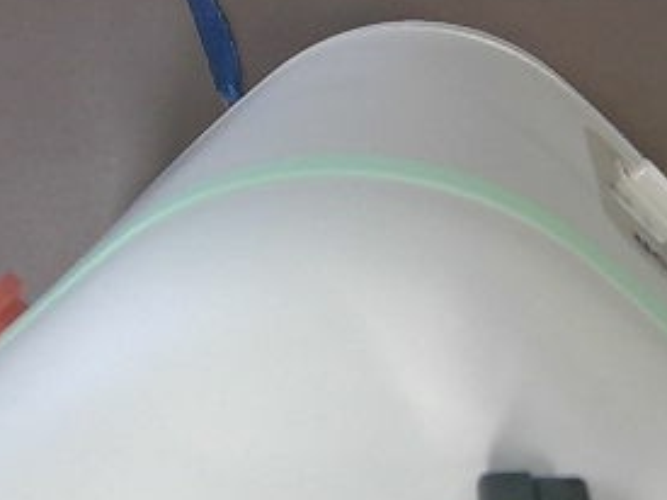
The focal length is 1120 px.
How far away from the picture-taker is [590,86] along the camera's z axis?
0.313 m

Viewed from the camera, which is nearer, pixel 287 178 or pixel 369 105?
pixel 287 178

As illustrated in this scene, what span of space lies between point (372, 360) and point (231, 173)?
0.044 m

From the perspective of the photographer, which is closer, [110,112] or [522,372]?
[522,372]

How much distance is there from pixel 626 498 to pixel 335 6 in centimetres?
19.0

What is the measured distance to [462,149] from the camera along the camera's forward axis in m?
0.194

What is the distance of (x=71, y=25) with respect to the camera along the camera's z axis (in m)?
0.331

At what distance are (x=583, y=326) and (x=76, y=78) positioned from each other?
21.4cm

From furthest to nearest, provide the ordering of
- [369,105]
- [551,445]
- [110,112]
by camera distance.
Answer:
1. [110,112]
2. [369,105]
3. [551,445]

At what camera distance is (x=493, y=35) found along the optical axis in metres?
0.311

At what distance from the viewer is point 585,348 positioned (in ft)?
0.544

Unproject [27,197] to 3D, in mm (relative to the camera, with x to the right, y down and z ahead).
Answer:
(-93, -17, 358)

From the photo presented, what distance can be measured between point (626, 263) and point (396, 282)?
0.156 feet

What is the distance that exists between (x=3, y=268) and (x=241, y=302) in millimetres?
222

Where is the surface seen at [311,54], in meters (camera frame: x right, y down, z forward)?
(-0.006, -0.053, 0.304)

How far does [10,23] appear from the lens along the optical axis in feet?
1.095

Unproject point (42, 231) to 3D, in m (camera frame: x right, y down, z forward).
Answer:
(-0.090, -0.006, 0.362)

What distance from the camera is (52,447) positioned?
17.5 centimetres

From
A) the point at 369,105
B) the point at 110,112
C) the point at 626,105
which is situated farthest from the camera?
the point at 110,112

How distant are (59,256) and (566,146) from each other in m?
0.189

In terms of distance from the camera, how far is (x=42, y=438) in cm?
17.6

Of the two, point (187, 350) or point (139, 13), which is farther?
point (139, 13)

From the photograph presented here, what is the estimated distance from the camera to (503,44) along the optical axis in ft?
1.000
